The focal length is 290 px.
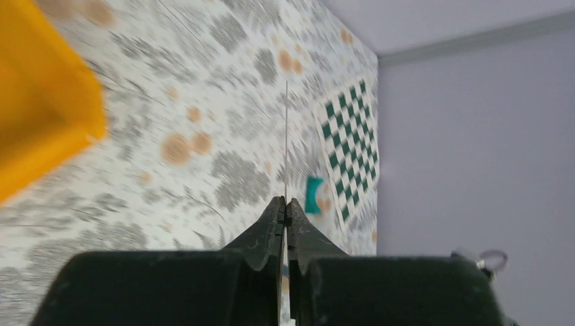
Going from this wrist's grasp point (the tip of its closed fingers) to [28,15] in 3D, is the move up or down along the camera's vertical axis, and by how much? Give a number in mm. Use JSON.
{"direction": "up", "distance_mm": 117}

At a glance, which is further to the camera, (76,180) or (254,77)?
(254,77)

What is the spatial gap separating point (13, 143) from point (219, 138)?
0.727 ft

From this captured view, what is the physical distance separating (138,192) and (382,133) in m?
0.813

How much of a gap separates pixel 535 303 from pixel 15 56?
106.4 centimetres

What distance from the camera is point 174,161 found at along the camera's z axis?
0.360 metres

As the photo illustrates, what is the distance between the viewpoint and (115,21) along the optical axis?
0.304 metres

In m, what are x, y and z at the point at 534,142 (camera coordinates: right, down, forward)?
(0.626, -0.059, 0.734)

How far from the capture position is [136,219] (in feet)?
1.053

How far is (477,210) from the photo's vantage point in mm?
804

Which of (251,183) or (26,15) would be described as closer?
(26,15)

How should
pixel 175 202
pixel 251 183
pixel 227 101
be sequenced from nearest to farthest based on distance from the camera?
pixel 175 202 → pixel 227 101 → pixel 251 183

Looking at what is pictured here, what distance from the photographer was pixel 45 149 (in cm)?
22.1

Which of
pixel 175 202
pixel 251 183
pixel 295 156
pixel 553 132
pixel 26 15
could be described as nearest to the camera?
pixel 26 15

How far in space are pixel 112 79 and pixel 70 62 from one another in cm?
10.0

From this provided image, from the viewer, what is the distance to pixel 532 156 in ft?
2.415

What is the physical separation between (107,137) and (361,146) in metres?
0.666

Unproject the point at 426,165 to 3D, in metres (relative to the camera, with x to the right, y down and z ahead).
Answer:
(0.418, -0.002, 0.885)

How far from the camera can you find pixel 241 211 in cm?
45.2

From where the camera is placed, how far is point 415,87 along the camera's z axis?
91.1 centimetres

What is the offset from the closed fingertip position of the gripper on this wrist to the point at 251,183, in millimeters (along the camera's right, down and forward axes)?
(-57, 10, 322)

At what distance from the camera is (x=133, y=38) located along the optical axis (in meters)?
0.320

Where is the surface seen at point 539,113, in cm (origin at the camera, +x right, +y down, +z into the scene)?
(63.4, -13.4, 72.9)

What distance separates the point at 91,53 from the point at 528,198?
0.949 metres

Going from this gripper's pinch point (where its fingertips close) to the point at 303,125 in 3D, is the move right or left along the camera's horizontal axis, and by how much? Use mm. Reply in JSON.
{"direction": "right", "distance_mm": 32}

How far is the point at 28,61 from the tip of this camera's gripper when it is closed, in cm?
23.6
